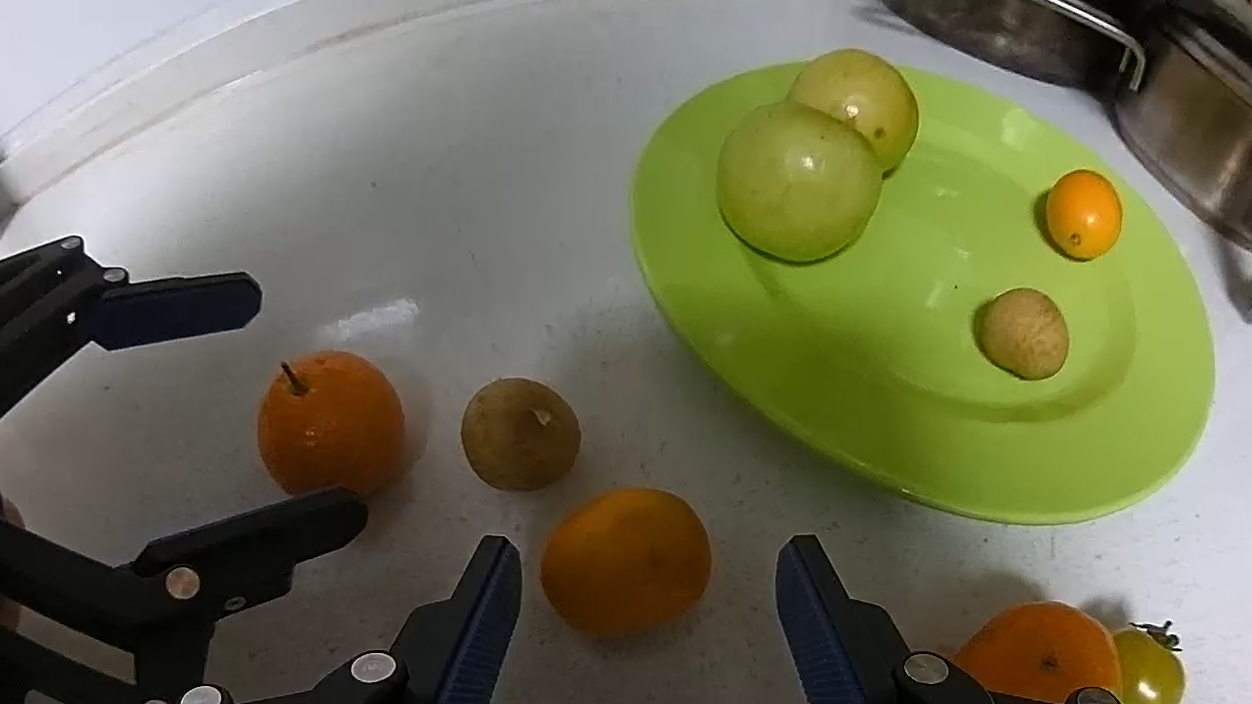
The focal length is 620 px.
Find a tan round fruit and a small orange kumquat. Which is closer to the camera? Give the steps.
Tan round fruit: at (521, 433), depth ≈ 13.7 cm
Small orange kumquat: at (1082, 214), depth ≈ 17.6 cm
Depths: 13.7 < 17.6
Closer: tan round fruit
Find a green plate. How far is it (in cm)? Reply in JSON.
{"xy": [1120, 436], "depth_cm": 13.9}
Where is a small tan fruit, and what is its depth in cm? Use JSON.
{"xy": [1025, 334], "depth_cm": 14.9}
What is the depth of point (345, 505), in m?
0.120
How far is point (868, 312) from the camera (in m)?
0.178
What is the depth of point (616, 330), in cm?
18.4
